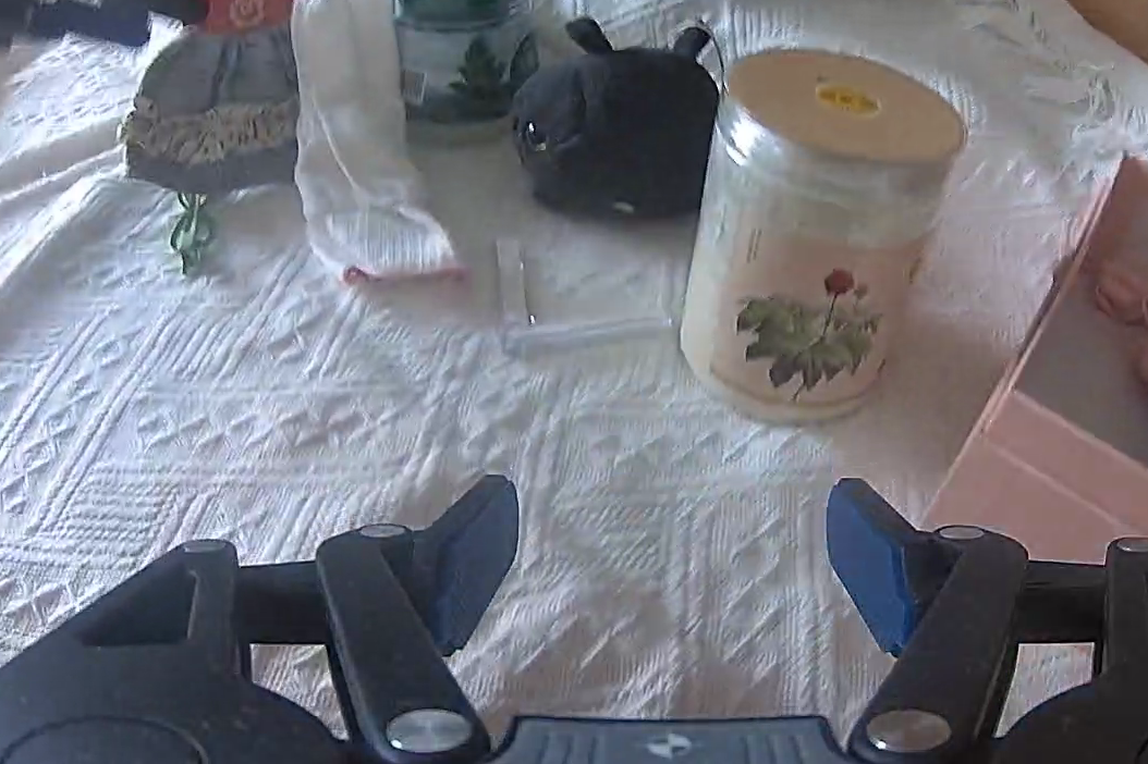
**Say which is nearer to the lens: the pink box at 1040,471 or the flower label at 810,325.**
The pink box is in front.

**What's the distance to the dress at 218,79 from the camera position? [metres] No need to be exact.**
0.31 m or so.

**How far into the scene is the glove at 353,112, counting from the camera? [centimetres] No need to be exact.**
It's 32 cm away.

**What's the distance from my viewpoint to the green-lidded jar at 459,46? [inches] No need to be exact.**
It's 13 in away.

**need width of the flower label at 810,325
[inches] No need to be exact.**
2 in or so.

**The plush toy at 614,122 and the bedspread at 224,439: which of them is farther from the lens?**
Looks like the plush toy.

